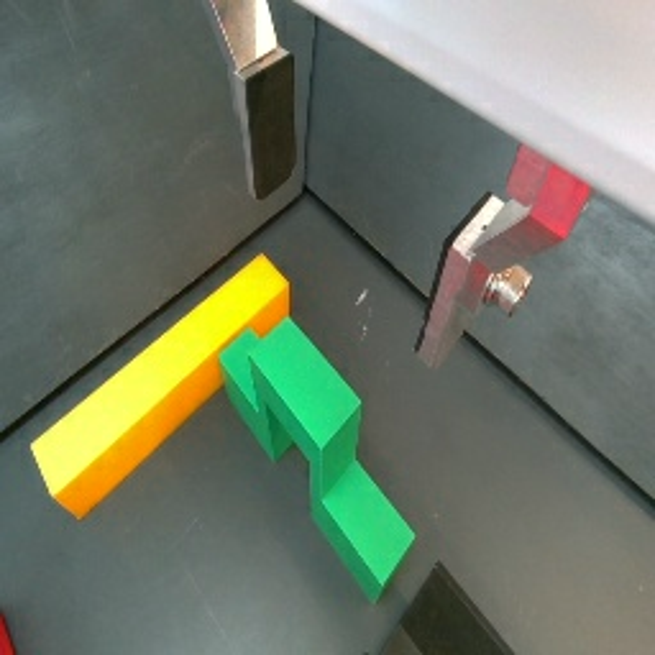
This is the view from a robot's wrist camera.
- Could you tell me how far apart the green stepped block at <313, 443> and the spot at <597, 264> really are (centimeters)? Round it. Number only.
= 22
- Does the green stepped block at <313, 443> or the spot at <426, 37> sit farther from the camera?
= green stepped block at <313, 443>
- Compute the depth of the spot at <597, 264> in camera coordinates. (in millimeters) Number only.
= 270
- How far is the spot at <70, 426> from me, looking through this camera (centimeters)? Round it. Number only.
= 27
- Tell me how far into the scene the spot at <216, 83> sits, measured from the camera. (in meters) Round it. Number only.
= 0.38
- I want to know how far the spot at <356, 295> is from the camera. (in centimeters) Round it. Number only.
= 38
